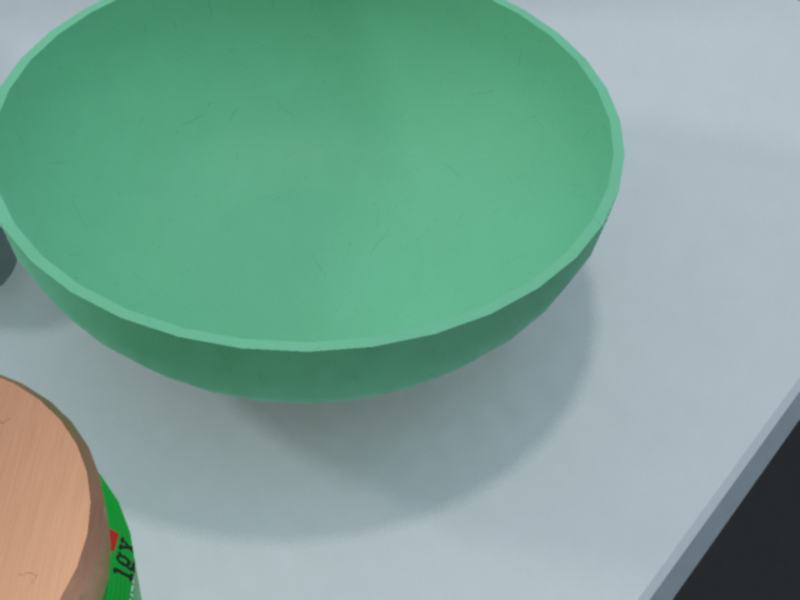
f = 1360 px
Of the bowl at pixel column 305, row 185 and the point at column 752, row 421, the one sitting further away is the bowl at pixel column 305, row 185.
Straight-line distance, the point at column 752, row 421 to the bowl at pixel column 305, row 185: 0.159 m.
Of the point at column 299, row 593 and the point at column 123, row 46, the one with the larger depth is the point at column 123, row 46.
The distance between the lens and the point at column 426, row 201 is 0.434 m.
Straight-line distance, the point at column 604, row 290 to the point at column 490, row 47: 0.086 m.
